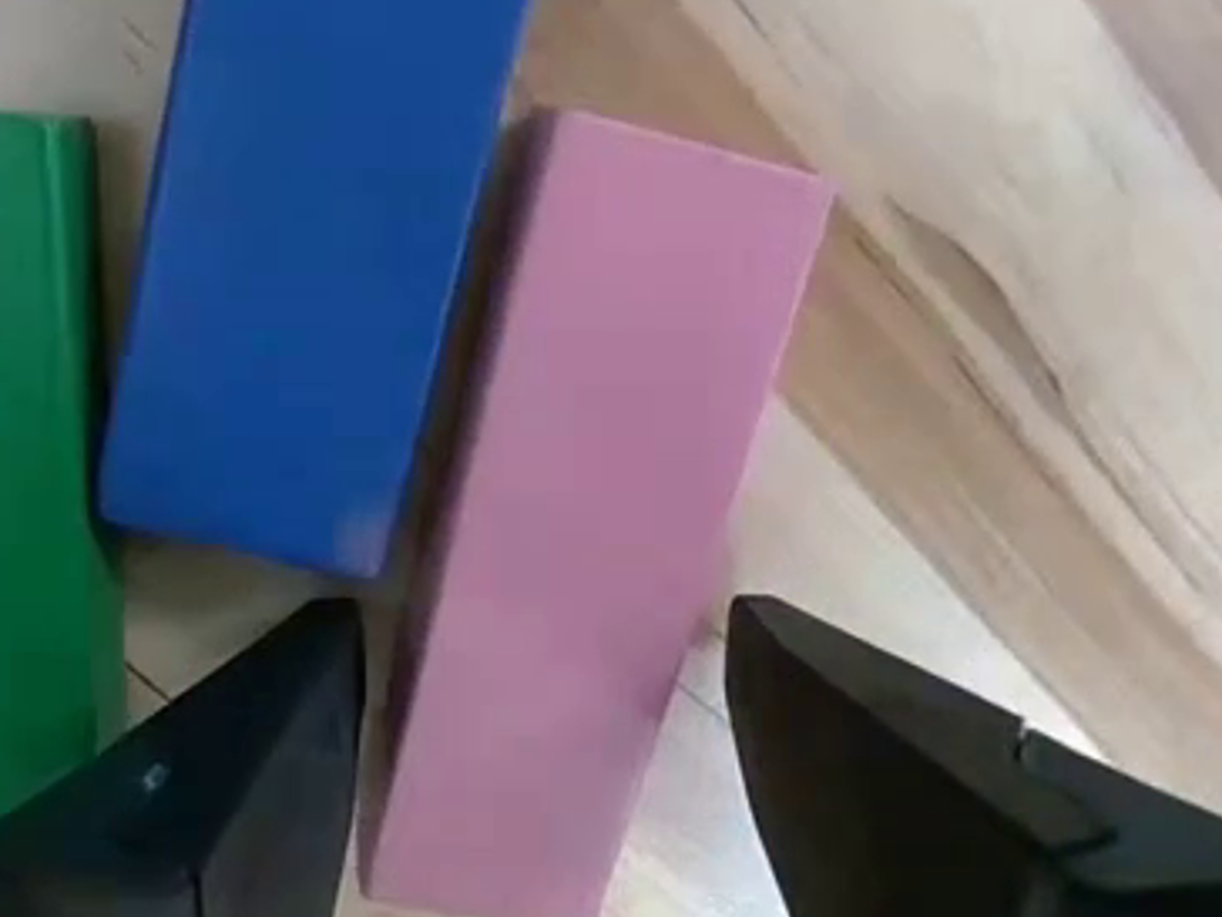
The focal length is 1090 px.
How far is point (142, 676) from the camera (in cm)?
10.2
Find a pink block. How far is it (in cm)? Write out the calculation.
Location: (676, 230)
Endpoints: (453, 499), (719, 570)
Span in the image = √((719 − 453)² + (570 − 499)²) = 275 px
True span ≈ 2.3 cm
Depth = focal length × true span / span in the image = 1090 × 2.3 / 275 = 9.1 cm
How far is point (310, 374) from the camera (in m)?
0.082
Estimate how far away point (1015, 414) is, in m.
0.105
